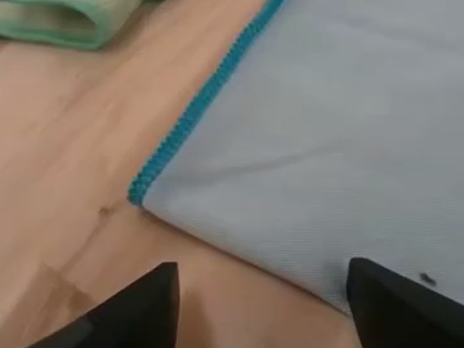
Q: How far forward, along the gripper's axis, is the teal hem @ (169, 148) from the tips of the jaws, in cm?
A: 3.8
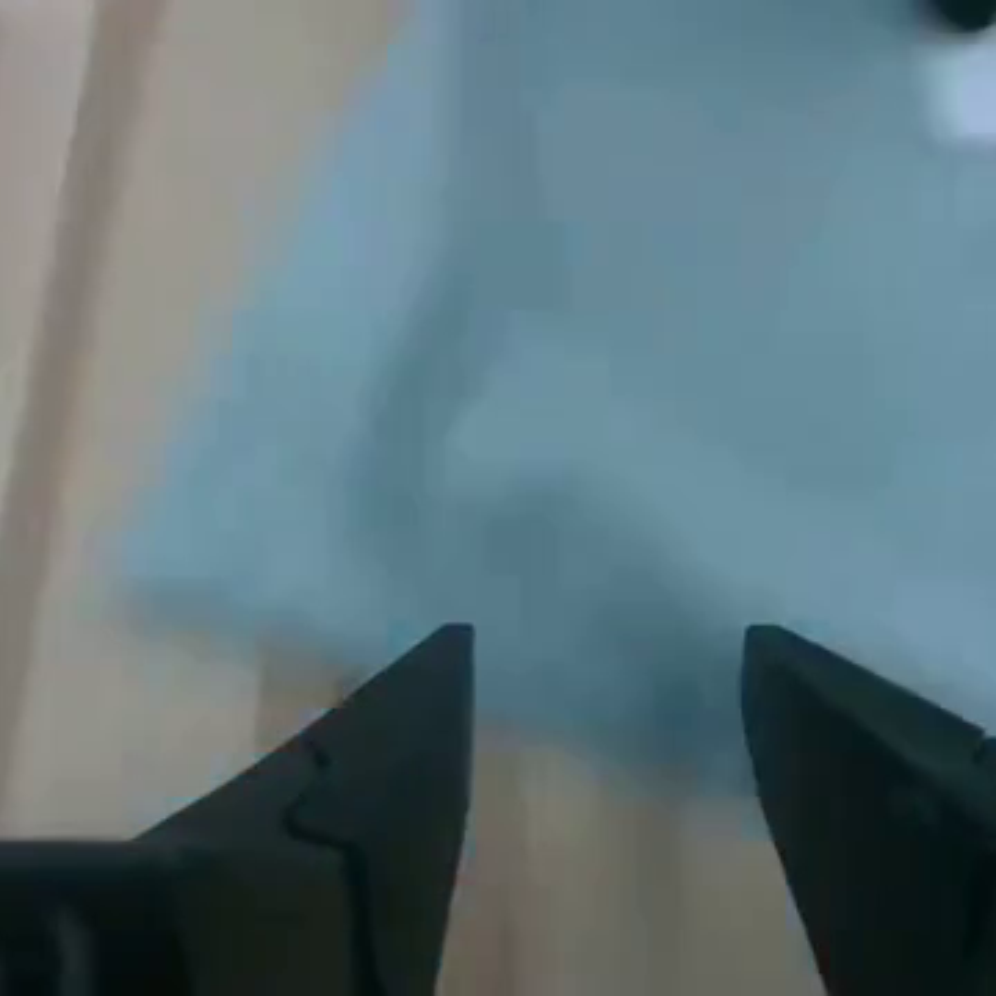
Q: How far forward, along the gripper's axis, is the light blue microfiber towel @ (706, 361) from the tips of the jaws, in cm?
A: 5.7
